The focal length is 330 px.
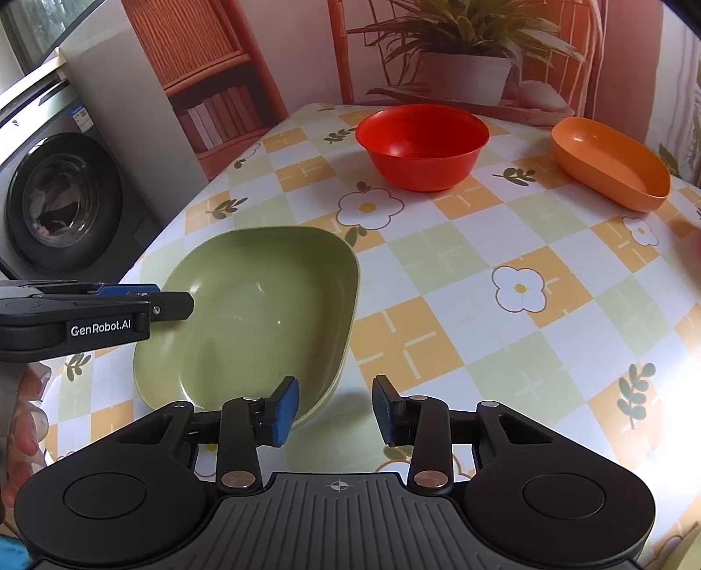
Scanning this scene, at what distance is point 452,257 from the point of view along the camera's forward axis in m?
0.23

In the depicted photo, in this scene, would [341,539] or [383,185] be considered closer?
[341,539]

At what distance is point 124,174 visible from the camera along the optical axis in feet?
3.49

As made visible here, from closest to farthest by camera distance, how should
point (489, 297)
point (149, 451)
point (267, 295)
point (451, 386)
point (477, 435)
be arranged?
point (149, 451) < point (477, 435) < point (451, 386) < point (489, 297) < point (267, 295)

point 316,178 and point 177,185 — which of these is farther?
point 177,185

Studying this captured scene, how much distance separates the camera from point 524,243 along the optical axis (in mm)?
218

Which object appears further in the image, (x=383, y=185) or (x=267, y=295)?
(x=383, y=185)

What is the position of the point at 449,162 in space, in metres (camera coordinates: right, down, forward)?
(0.085, -0.107, 0.219)

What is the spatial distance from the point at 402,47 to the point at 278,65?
211 millimetres

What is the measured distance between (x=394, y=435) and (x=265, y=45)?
22.80 inches

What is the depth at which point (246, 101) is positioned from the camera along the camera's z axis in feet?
1.68

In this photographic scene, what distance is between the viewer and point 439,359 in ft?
0.60

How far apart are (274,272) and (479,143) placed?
0.664ft

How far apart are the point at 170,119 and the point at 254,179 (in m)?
0.88

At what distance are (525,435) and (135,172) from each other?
1488mm

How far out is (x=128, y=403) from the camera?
0.21 m

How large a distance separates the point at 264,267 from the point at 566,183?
0.29m

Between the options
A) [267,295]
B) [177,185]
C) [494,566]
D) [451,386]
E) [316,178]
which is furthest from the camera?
[177,185]

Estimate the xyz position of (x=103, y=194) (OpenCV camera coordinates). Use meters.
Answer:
(-0.865, -0.412, 0.938)

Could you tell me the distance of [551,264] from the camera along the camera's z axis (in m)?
0.20

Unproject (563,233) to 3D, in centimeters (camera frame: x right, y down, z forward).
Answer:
(18.5, -5.9, 21.6)

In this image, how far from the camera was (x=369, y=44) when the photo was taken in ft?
1.26

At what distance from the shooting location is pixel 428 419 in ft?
0.27
